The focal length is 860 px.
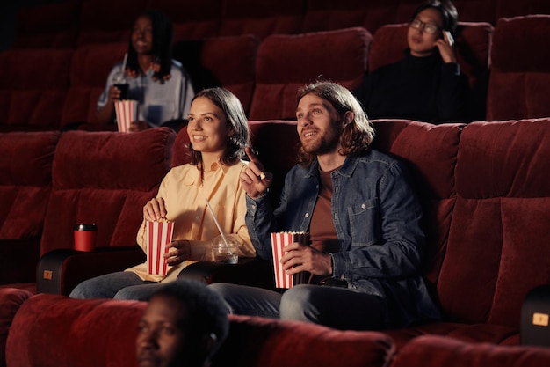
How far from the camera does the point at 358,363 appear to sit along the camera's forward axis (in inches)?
65.0

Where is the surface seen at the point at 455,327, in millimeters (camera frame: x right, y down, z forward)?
(483, 385, 2303)

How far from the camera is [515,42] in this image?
3551mm

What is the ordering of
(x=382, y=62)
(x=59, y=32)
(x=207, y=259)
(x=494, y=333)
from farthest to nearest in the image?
(x=59, y=32) > (x=382, y=62) > (x=207, y=259) > (x=494, y=333)

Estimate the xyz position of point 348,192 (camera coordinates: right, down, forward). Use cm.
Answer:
(22, 3, 255)

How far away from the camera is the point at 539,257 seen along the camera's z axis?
2.35 m

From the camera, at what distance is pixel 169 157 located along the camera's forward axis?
3.15 metres

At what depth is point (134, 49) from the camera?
4.35 metres

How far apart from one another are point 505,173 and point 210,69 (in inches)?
88.6

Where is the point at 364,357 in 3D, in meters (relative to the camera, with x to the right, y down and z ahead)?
(0.17, 0.33, 1.65)

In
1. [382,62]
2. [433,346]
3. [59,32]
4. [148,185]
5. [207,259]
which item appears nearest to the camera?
[433,346]

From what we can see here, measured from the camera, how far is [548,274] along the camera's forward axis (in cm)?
232

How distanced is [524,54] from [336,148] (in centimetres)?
131

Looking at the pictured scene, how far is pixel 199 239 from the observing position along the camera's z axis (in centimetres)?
280

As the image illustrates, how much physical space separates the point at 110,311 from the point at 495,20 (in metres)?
3.16

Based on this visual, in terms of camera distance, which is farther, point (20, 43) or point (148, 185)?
point (20, 43)

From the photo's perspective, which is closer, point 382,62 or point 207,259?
point 207,259

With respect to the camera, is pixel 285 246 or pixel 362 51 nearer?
pixel 285 246

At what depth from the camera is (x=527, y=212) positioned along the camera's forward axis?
2.40 metres

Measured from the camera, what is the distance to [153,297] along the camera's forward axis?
176cm

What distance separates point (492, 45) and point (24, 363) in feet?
7.80

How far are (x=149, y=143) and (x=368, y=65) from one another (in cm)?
130

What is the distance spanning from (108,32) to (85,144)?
9.30ft
